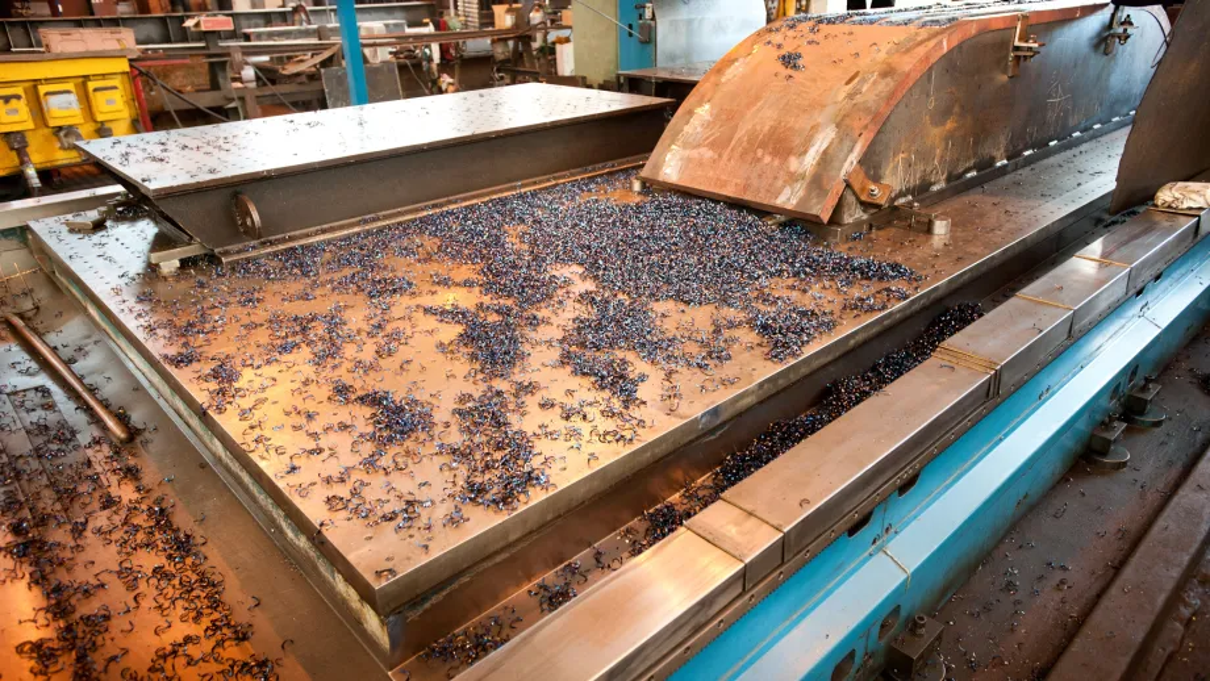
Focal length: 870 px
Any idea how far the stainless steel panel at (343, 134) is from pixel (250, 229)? Approx. 0.48 m.
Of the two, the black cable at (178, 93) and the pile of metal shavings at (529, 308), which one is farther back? The black cable.
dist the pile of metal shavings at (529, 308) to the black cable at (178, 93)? Approx. 3.57 m.
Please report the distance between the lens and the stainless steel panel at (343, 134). Approx. 2.29 m.
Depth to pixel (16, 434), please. Approx. 1.64 m.
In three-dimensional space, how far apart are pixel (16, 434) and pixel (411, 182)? Approx. 1.03 m.
